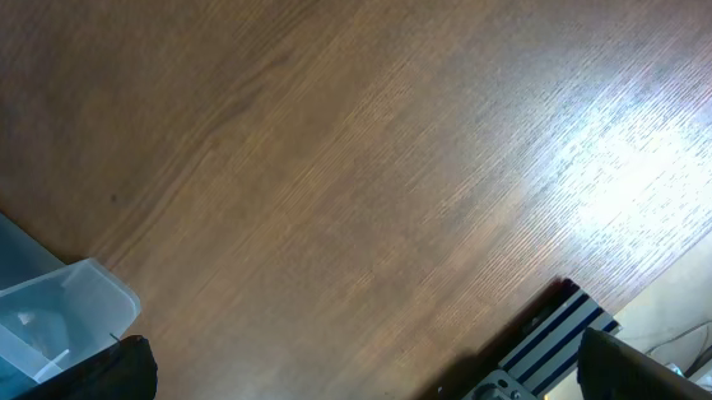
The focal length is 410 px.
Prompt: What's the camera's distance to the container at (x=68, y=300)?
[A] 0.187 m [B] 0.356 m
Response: B

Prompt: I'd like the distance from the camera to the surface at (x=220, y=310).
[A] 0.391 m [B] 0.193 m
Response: A

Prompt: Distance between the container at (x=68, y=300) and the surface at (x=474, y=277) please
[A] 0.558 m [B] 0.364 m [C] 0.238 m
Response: B

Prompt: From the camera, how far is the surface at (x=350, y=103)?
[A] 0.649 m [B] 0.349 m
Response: B

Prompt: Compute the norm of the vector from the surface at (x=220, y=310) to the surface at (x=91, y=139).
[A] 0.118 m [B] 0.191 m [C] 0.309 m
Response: B

